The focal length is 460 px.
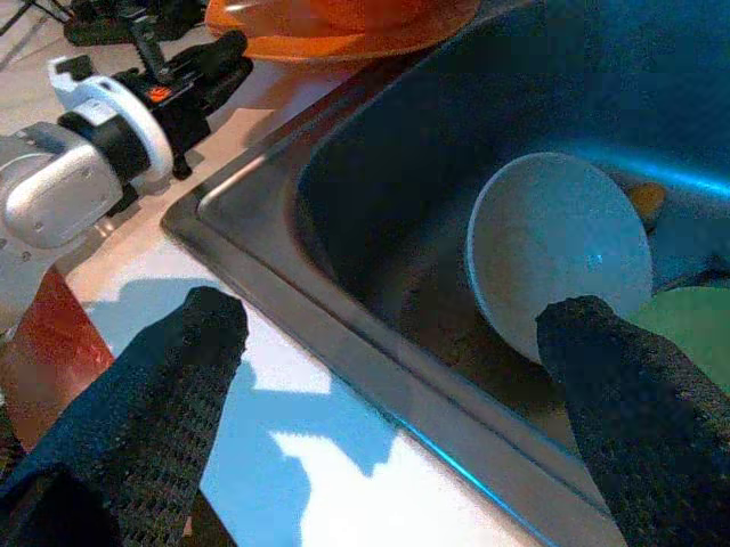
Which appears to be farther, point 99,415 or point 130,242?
point 130,242

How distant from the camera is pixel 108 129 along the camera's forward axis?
265 millimetres

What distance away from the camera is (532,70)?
1.339 feet

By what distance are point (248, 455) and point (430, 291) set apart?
258 mm

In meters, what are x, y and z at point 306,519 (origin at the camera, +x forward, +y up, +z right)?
(0.148, -0.082, -0.018)

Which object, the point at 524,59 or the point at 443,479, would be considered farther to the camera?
the point at 524,59

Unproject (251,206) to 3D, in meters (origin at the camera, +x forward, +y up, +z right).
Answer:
(0.265, 0.035, -0.065)

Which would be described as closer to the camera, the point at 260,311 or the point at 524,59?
the point at 260,311

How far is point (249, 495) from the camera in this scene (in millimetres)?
158

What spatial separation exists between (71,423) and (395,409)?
0.379 feet

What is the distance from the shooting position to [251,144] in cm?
34.3

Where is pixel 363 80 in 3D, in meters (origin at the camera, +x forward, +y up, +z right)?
(0.352, 0.145, 0.001)

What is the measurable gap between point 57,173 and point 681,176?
0.476 meters

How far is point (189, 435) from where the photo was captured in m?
0.074

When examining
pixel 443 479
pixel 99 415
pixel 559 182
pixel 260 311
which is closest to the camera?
pixel 99 415

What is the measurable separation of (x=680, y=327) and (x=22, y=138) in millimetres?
426

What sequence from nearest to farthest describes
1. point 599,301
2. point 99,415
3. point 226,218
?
point 99,415, point 599,301, point 226,218

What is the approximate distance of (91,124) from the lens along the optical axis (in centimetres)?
26.1

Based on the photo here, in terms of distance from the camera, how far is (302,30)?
38.1 cm

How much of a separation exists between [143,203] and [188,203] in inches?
1.75

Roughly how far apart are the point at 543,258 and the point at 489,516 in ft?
0.795

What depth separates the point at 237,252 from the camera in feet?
0.782

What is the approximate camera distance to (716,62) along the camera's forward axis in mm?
341
